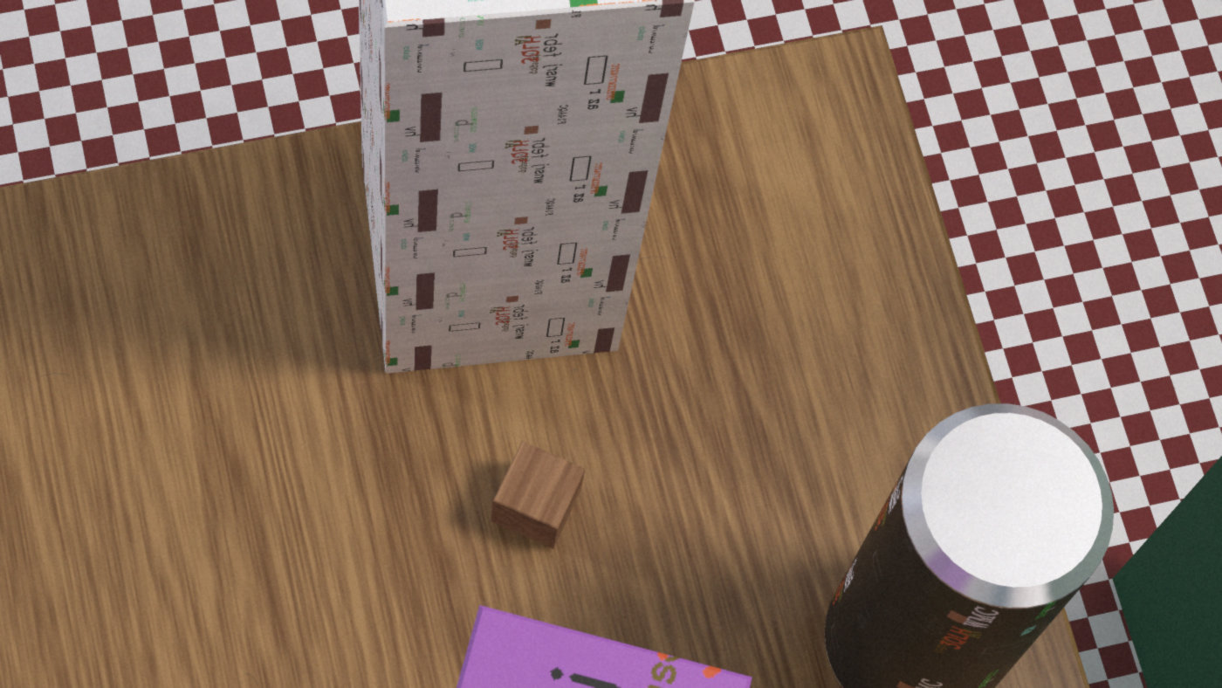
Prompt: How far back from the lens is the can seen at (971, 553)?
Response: ~645 mm.

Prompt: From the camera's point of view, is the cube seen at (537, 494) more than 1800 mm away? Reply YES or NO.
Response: NO.

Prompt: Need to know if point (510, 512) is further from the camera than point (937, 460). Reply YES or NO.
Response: YES.

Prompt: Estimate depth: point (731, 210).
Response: ~822 mm.

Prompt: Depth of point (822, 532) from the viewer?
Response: ~786 mm.

